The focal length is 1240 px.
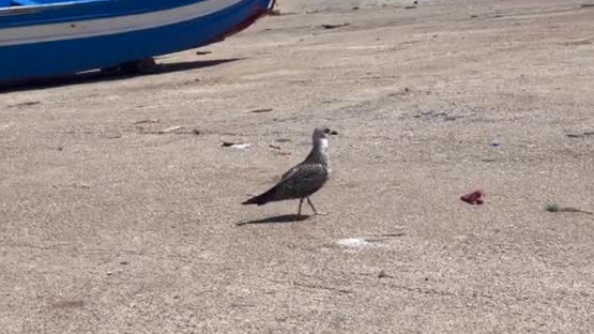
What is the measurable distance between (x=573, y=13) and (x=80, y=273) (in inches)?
684

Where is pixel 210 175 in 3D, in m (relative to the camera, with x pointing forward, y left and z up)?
(10.03, 0.70, -0.07)

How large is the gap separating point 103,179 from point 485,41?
987 centimetres

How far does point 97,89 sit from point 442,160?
8.22 metres

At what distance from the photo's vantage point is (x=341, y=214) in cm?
837

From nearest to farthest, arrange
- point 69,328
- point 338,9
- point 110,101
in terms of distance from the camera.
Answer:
point 69,328, point 110,101, point 338,9

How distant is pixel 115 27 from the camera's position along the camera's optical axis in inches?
741

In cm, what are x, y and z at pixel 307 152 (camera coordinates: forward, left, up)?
(1064, -9, 12)

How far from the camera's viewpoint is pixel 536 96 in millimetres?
12609

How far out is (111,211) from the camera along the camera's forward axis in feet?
29.3

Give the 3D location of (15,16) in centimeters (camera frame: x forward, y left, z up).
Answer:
(1806, 411, 220)

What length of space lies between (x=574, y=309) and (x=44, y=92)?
12425 mm

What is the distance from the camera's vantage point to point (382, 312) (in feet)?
20.1

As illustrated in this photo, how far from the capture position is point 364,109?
12.7 m

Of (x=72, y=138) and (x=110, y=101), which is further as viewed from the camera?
(x=110, y=101)

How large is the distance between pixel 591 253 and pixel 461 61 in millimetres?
9369

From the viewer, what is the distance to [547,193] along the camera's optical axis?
8.65 meters

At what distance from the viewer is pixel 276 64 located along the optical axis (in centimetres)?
1785

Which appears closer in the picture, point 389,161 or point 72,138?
point 389,161

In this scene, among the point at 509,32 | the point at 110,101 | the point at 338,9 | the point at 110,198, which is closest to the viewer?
the point at 110,198

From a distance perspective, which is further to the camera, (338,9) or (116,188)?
(338,9)

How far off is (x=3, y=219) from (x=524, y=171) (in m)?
3.90

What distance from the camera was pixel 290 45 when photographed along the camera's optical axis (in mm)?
21213
